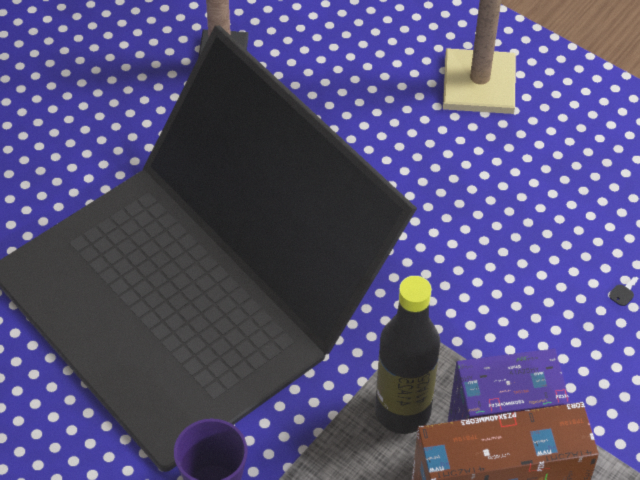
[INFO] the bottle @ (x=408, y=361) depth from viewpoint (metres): 1.65
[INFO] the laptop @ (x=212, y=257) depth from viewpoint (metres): 1.88
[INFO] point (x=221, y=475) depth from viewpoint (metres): 1.73
